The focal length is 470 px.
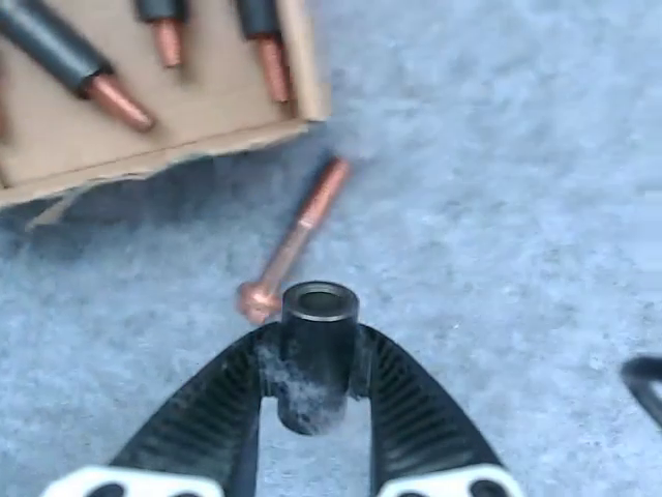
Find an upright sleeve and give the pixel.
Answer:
(322,304)

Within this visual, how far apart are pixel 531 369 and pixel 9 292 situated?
0.769ft

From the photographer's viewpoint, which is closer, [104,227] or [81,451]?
[104,227]

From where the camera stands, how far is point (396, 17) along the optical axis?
16.3cm

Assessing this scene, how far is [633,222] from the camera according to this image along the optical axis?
0.183 m

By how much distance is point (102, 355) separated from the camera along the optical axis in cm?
21.7

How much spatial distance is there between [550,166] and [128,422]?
22.3 centimetres

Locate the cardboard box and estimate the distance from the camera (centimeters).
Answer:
[156,159], 14.6 centimeters

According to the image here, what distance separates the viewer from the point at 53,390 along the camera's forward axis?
0.738 ft

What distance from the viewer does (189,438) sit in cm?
8.4

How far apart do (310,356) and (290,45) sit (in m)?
0.079

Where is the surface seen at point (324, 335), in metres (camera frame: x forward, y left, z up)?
(0.104, 0.004, -0.019)

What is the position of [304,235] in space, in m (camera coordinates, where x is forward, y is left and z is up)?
(0.185, 0.015, 0.005)

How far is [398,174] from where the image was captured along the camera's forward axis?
181mm

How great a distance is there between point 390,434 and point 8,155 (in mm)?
186

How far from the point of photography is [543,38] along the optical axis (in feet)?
0.534

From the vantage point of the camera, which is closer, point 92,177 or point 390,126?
point 92,177

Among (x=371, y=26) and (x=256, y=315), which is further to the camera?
(x=256, y=315)

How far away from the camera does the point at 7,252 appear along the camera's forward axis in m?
0.201
